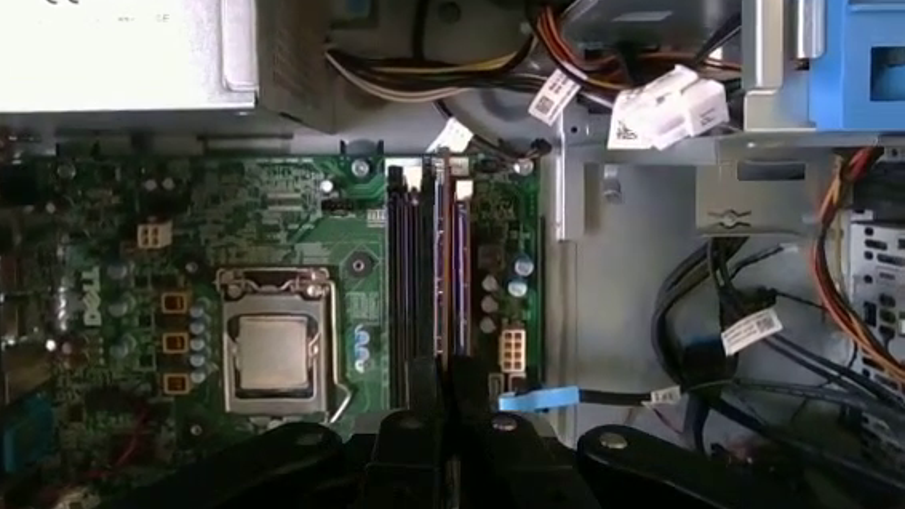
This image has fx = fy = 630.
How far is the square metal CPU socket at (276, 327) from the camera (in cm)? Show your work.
Real size ~ 6.6 cm
Endpoints: (276, 269), (276, 415)
Size in pixels = 415 - 269 = 146 px
Distance from the camera = focal length * real size / size in pixels = 630 * 6.6 / 146 = 28.5 cm
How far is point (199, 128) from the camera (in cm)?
23.7
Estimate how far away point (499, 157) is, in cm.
27.9
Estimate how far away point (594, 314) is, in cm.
30.0
